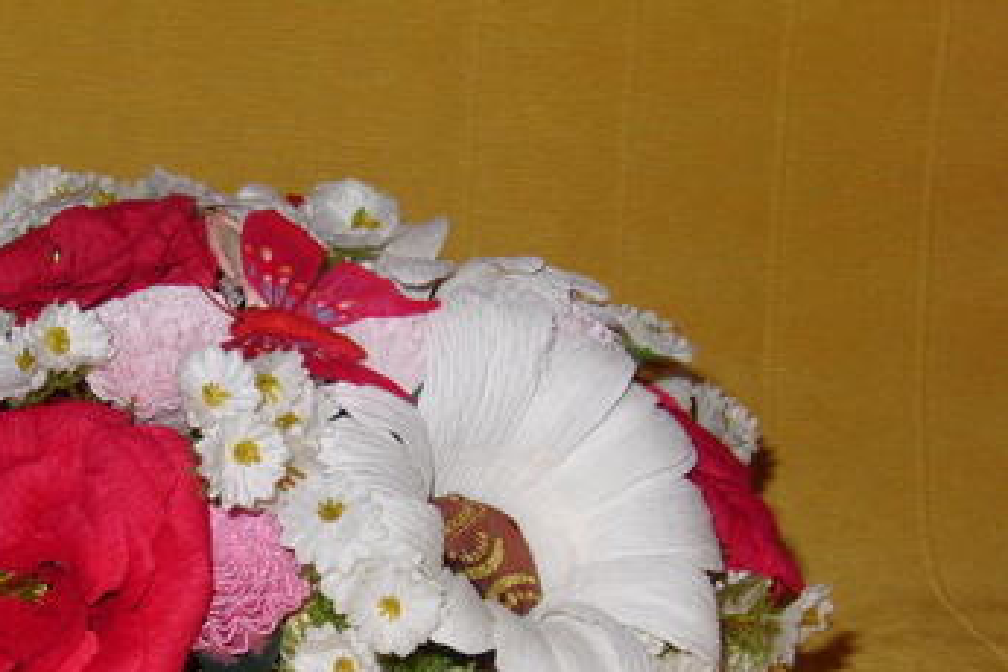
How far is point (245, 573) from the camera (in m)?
0.78
